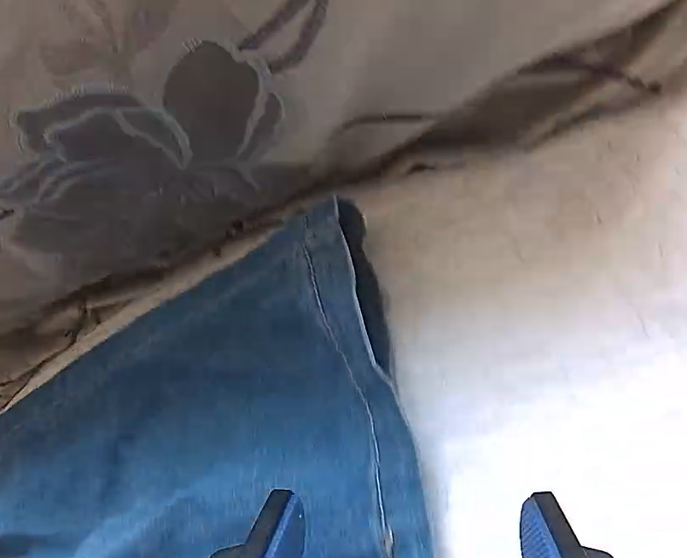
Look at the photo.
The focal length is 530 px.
What depth does the camera see the folded pants at x=190, y=462 at?

approximately 7.4 in

Is the point at x=206, y=438 further back in the scene than the grey floral pillow at x=241, y=36?

yes

Is it the point at x=486, y=420 or the point at x=428, y=124 that's closer to the camera?

the point at x=486, y=420

I need to know which is nearer the camera, the point at x=617, y=510 or the point at x=112, y=37.

the point at x=617, y=510

Based on this photo, what's the distance between the grey floral pillow at x=241, y=36 and the point at x=43, y=101?

approximately 2.9 in

